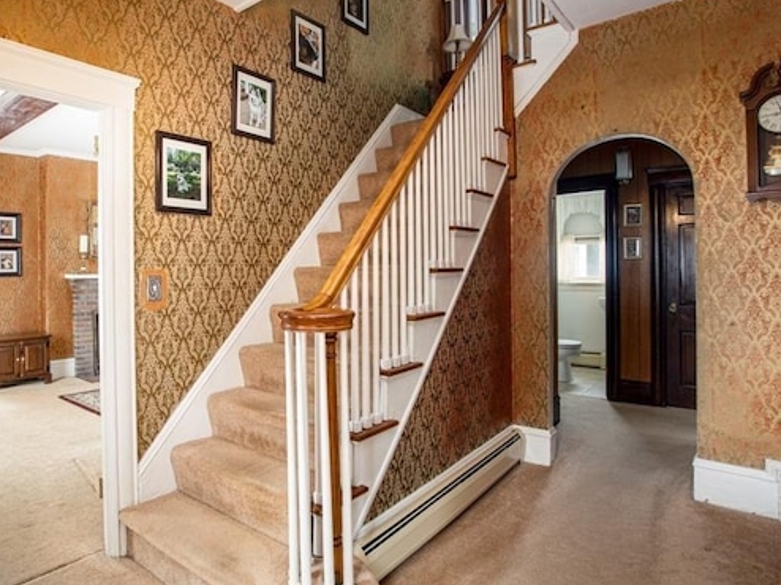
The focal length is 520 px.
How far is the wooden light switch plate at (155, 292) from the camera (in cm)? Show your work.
Edges: (153, 269), (153, 310)
True span ≈ 19.4 cm
Span in pixels = 310 - 269 = 41 px
Depth = focal length * true span / span in pixels = 520 * 19.4 / 41 = 246.0 cm
